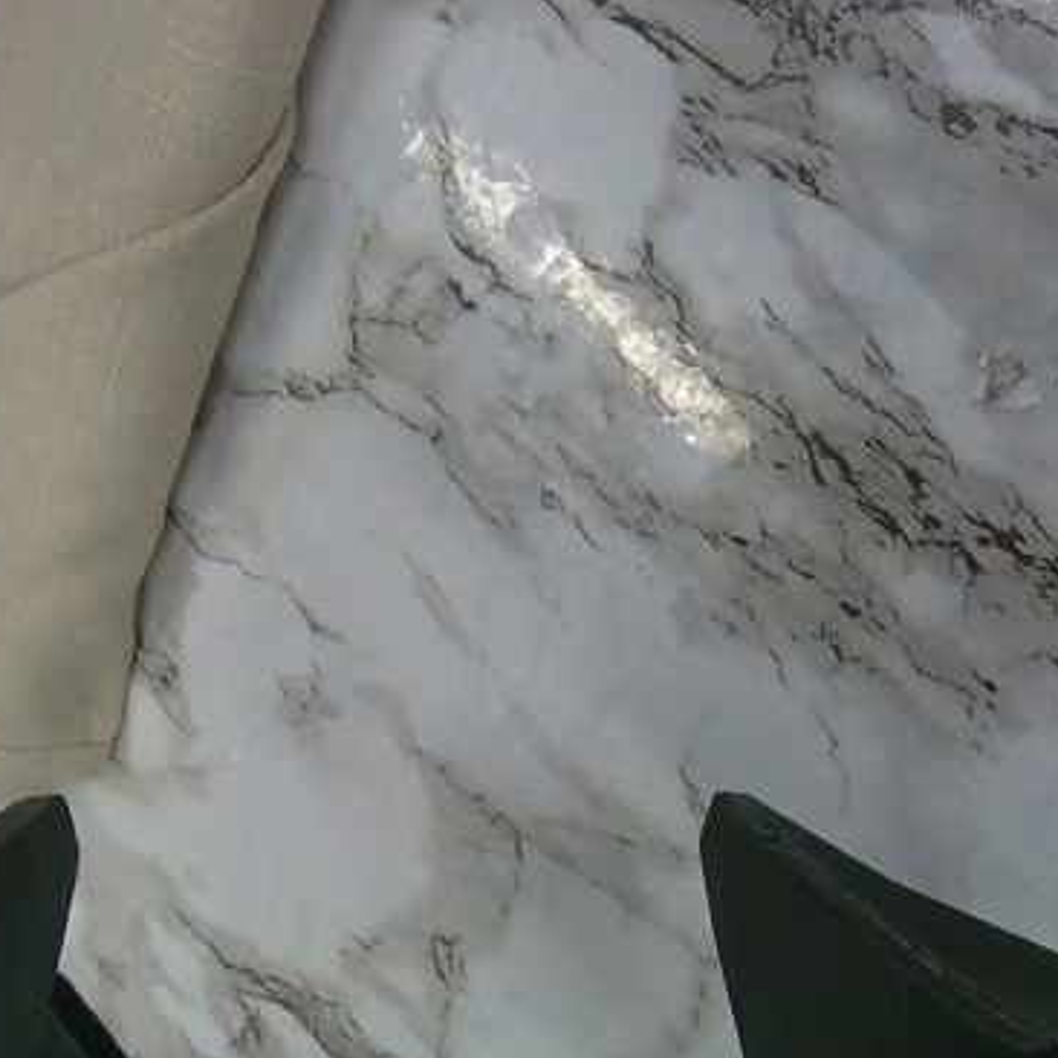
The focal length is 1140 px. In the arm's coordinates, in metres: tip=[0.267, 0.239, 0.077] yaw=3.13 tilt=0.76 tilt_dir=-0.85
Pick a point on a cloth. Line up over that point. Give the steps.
Cloth: at (122, 105)
Where the gripper would land: (587, 686)
Offset right in the image ≈ -0.070 m
Offset up in the image ≈ 0.095 m
Image right, in the arm's axes = (cos(yaw), sin(yaw)) = (cos(3.13), sin(3.13)) = (-1.000, 0.012)
Image up, in the arm's axes = (-sin(yaw), cos(yaw)) = (-0.012, -1.000)
Move = offset right · image right + offset up · image up = -0.070 · (-1.000, 0.012) + 0.095 · (-0.012, -1.000) = (0.069, -0.096) m
Target = tip + move = (0.267, 0.239) + (0.069, -0.096) = (0.336, 0.143) m
Length of the move = √(0.069² + (-0.096)²) = 0.118 m
Already lined up (within 0.02 m)? 0.118 ≥ 0.02, so no
